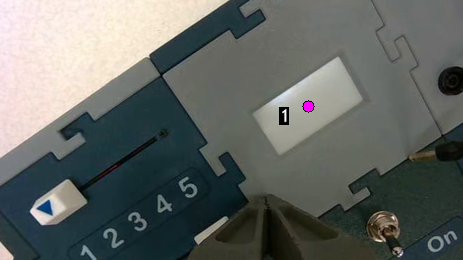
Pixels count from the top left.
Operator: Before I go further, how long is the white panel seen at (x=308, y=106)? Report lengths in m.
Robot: I'd put the white panel seen at (x=308, y=106) at 0.049 m.
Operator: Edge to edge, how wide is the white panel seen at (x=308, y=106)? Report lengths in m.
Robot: Maybe 0.024 m.
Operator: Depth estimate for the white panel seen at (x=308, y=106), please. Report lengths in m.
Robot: I'd estimate 0.144 m.
